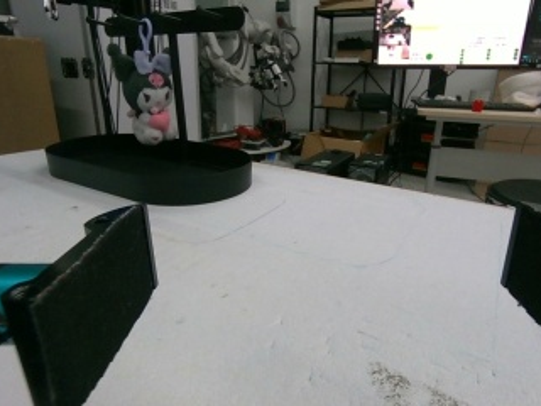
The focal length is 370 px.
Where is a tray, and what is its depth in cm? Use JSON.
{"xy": [146, 176], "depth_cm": 36.6}
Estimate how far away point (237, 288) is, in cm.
23.7
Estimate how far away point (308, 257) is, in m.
0.28
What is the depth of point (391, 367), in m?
0.18
